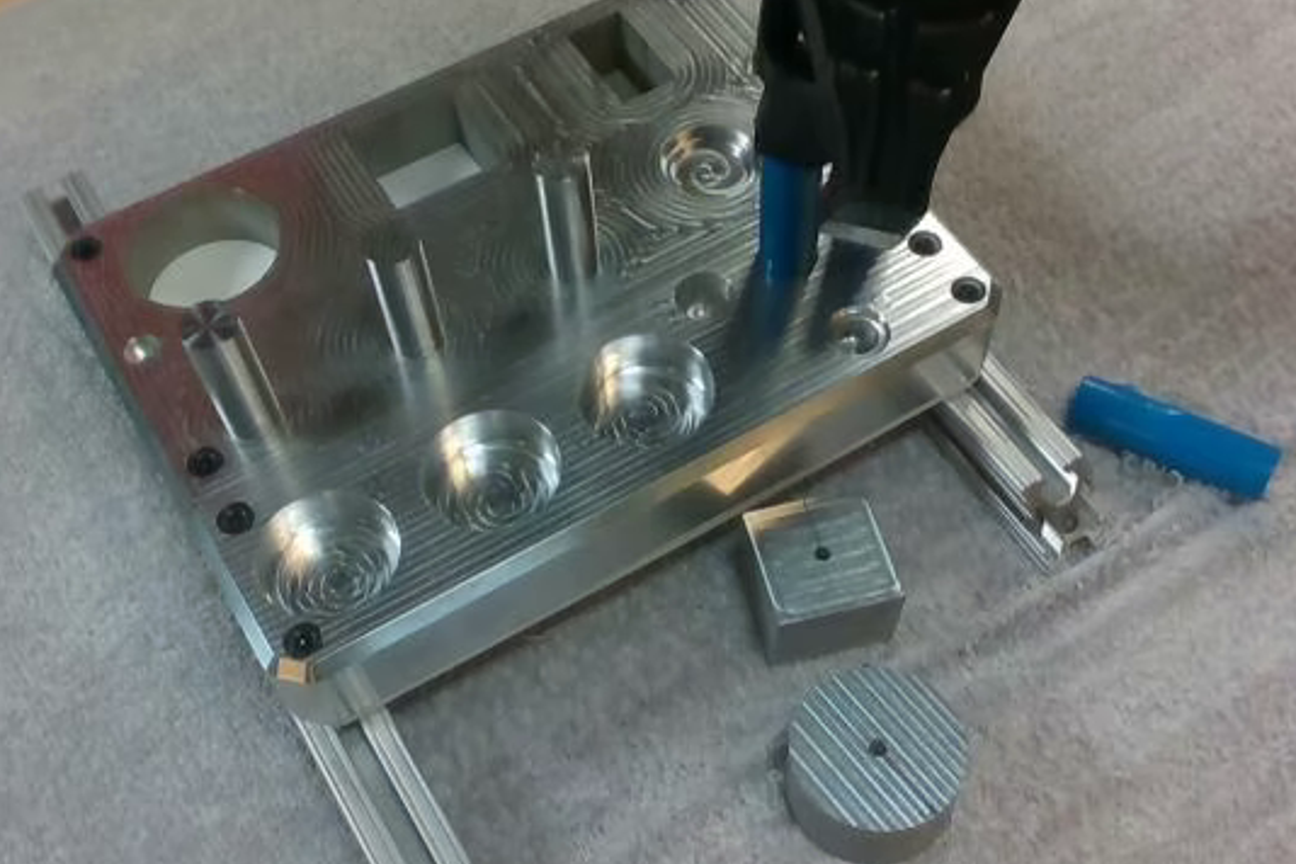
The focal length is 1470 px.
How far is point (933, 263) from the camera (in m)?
0.455
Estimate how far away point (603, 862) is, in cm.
42.4
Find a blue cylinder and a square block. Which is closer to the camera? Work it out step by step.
Blue cylinder: pixel (1120, 416), depth: about 47.6 cm
Square block: pixel (828, 593), depth: about 43.2 cm
Depths: 43.2 < 47.6
Closer to the camera: square block
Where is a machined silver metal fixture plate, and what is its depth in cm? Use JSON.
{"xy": [498, 384], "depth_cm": 43.9}
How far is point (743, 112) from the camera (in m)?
0.489
